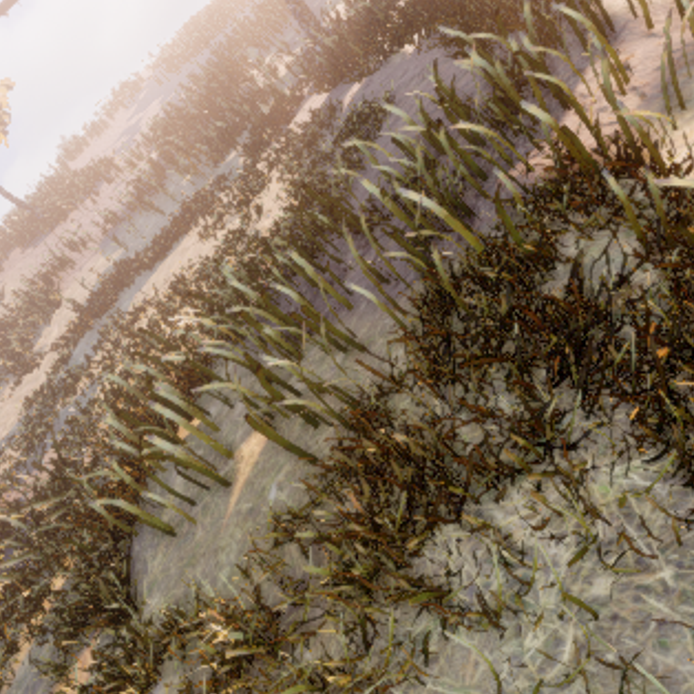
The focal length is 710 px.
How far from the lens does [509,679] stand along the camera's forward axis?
3908mm

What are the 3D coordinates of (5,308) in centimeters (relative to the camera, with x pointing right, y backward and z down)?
(-1465, -3187, -198)

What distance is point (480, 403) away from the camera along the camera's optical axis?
5192 millimetres

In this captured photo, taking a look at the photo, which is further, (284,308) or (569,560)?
(284,308)

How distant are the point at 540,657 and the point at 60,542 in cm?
837

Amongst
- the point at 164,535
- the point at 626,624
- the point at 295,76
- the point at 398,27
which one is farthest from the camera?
the point at 295,76

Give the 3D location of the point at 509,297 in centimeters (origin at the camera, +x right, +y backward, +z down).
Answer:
(125, -532, -41)

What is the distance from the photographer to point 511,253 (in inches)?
225

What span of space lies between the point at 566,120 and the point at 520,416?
12.3 ft

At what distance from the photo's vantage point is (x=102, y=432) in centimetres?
1419

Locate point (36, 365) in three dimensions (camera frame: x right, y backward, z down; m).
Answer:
(-10.06, -24.33, 0.37)

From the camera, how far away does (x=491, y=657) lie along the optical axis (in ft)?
13.2

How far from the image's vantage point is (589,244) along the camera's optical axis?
5576 mm

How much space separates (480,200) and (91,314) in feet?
59.9

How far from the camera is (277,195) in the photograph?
1510cm

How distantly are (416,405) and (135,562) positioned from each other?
464 centimetres

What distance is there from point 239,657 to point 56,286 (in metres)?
27.2

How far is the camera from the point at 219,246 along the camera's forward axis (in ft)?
51.3

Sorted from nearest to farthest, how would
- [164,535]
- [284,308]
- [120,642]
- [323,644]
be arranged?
1. [323,644]
2. [120,642]
3. [164,535]
4. [284,308]

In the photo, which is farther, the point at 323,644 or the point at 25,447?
the point at 25,447

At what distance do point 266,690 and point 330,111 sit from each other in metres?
13.1

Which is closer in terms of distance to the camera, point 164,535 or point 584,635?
point 584,635

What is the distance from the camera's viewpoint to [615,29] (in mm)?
7776
